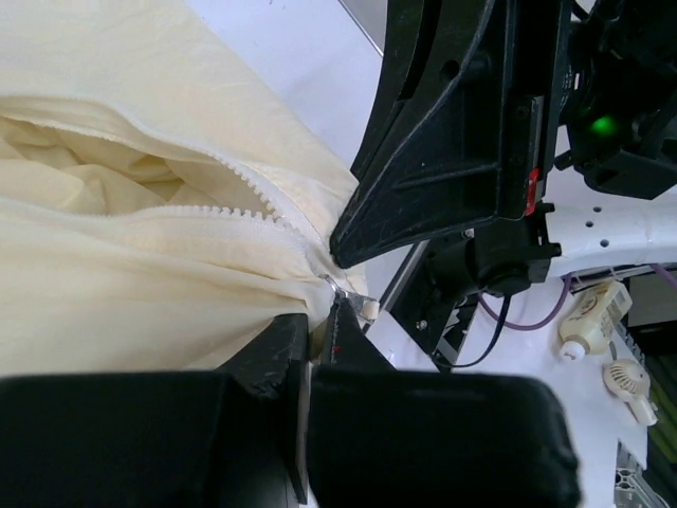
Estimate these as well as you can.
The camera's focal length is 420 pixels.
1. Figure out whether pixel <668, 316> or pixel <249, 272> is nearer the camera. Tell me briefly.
Pixel <249, 272>, by the look of it.
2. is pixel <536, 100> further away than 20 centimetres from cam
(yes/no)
No
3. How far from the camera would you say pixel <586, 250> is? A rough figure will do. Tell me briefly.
It's 38 centimetres away.
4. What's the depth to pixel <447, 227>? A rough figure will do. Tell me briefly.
Pixel <447, 227> sits about 18 centimetres away.
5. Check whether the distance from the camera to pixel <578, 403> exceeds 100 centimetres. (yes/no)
No
